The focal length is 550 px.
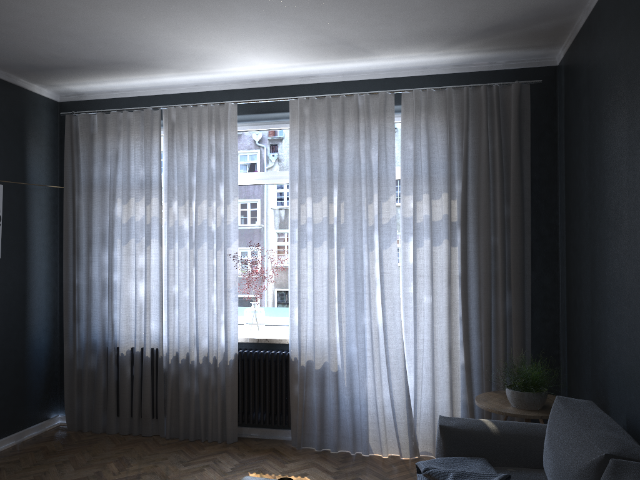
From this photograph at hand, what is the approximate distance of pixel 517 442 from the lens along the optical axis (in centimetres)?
291

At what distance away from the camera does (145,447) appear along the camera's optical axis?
14.5 feet

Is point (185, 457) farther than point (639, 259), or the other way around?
point (185, 457)

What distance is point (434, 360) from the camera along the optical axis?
4.14m

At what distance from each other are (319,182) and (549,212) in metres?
1.76

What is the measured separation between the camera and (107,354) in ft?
15.7

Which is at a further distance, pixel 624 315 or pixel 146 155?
pixel 146 155

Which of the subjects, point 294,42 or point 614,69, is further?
point 294,42

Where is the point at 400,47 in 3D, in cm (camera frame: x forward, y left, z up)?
(395, -57, 143)

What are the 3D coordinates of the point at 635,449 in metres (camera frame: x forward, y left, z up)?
(2.10, -1.20, -0.76)

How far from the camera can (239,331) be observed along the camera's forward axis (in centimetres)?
490

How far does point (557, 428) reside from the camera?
2576 mm

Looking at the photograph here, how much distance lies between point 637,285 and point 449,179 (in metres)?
1.83

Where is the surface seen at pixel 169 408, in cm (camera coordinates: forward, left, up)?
(459, 125, -132)

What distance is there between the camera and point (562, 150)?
159 inches

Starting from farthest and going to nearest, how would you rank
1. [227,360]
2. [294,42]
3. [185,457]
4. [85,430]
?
[85,430] > [227,360] > [185,457] > [294,42]

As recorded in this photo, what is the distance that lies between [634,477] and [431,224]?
8.23ft

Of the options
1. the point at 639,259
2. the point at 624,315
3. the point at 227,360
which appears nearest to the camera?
the point at 639,259

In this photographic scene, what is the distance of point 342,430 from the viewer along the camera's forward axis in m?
4.31

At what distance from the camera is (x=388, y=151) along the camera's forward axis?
4.27m

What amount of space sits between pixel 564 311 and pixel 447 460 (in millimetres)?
1713

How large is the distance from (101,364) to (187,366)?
2.61 ft

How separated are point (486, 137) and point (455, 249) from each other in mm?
852
